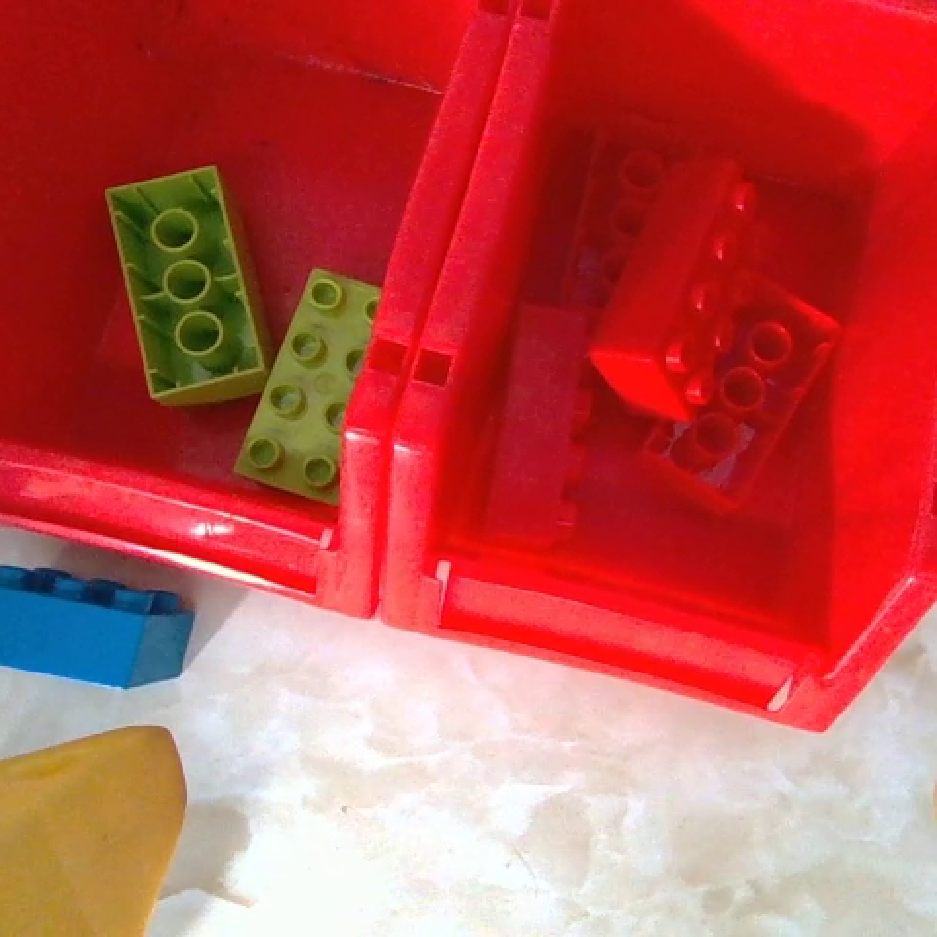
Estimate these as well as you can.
Q1. Which side edge of the image, right or left, would the lime green lego at pixel (203,340) reach first if pushed sideways along the shortest route out?
A1. left

Q2. In the camera's view, would moving the gripper a little to the left bring it sideways nearer to the lime green lego at pixel (203,340)?
A2. yes

Q3. Measuring the gap starting at the blue lego at pixel (53,623) and ending at the gripper, which direction would the ruler point, from the camera's view, right or left?
A3. right

Q4. If this photo were flipped left-to-right, would the red studded plastic brick at pixel (529,512) be to the right or left of the blue lego at pixel (53,623)?
A4. left

